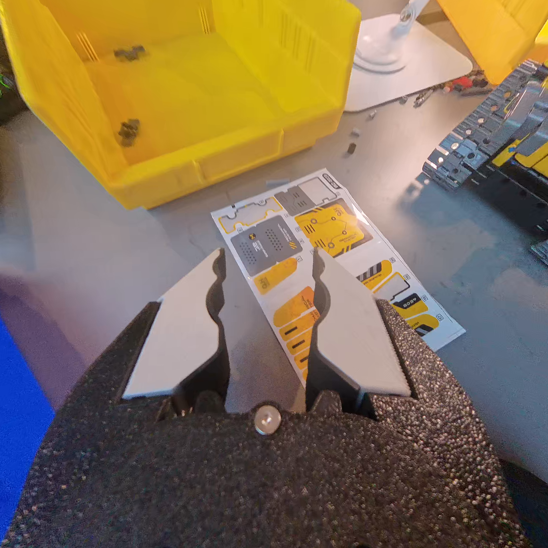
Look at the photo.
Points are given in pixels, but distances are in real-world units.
[INFO] the spot at (112, 396) ↔ the spot at (402, 293) distance: 7.7 inches.
[INFO] the spot at (243, 228) distance to camera: 8.2 inches.
[INFO] the spot at (429, 35)-the spot at (467, 166) closer to camera: The spot at (467, 166).
[INFO] the spot at (136, 319) to the spot at (243, 228) dist: 5.5 inches.
[INFO] the spot at (402, 293) depth from viewpoint: 7.4 inches.
